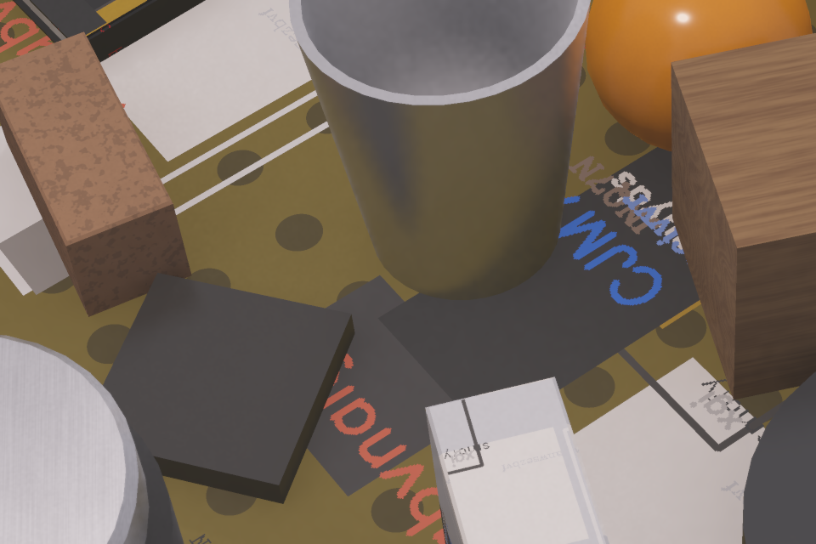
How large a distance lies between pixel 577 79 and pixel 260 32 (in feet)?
0.48

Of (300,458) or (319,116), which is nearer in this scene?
(300,458)

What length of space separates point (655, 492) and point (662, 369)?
38 millimetres

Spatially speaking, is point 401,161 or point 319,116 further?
point 319,116

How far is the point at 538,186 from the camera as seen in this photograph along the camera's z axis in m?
0.62

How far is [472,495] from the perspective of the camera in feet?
1.70

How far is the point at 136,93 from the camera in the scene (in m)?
0.71

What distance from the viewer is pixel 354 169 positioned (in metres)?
0.62

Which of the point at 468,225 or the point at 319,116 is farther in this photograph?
the point at 319,116

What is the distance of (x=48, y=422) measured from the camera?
17.90 inches

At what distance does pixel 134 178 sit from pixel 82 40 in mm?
56

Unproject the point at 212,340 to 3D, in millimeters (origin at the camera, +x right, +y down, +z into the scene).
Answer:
(-52, 18, 643)

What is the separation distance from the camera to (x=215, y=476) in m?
0.62

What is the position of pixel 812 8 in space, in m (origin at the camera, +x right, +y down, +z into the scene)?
(0.118, -0.077, 0.710)

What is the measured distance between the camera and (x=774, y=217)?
1.912 feet

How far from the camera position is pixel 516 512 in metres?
0.52

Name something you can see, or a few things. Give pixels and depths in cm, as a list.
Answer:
- tile (228, 382): 63.4 cm

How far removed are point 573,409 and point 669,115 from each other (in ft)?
0.27
